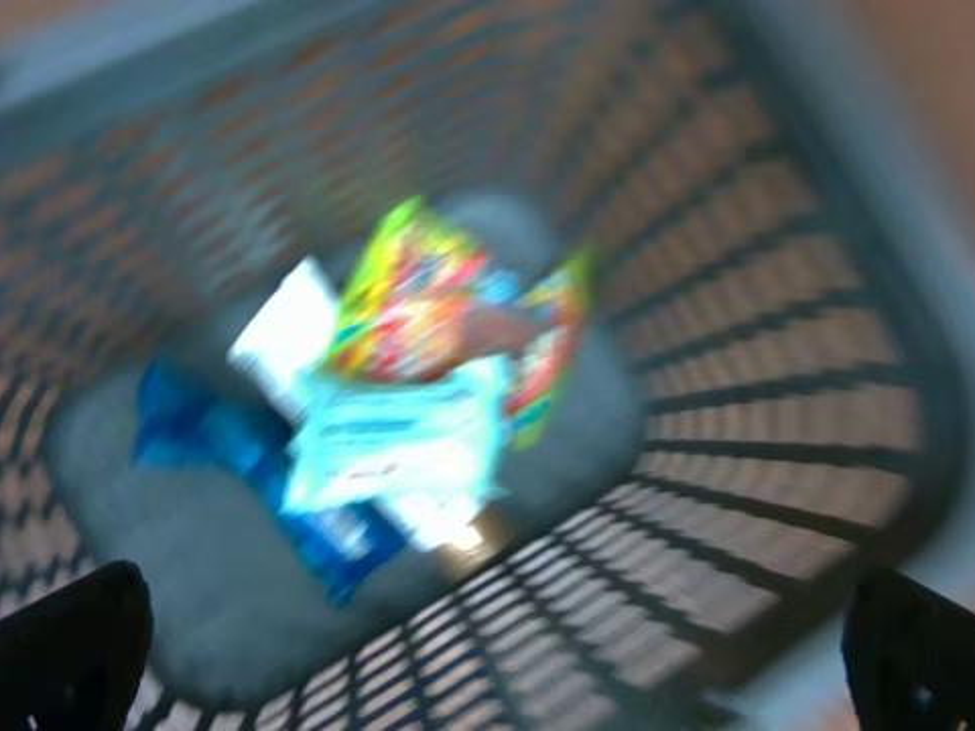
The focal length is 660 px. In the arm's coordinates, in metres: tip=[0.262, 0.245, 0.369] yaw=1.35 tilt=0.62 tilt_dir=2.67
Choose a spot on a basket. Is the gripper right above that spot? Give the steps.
Basket: at (90, 191)
Spot straight below the gripper: (394, 494)
Gap right in the picture: about -0.128 m
Gap up in the picture: about 0.121 m
Picture right, in the arm's axes = (cos(yaw), sin(yaw)) = (cos(1.35), sin(1.35)) = (0.219, 0.976)
Picture up, in the arm's axes = (-sin(yaw), cos(yaw)) = (-0.976, 0.219)
Move = gap right * picture right + gap up * picture up = -0.128 * (0.219, 0.976) + 0.121 * (-0.976, 0.219) = (-0.146, -0.098) m
Goal = tip + move = (0.262, 0.245) + (-0.146, -0.098) = (0.116, 0.147) m
Distance to move = sqrt((-0.146)^2 + (-0.098)^2) = 0.176 m
Lined up (within 0.02 m)? 0.176 >= 0.02, so no
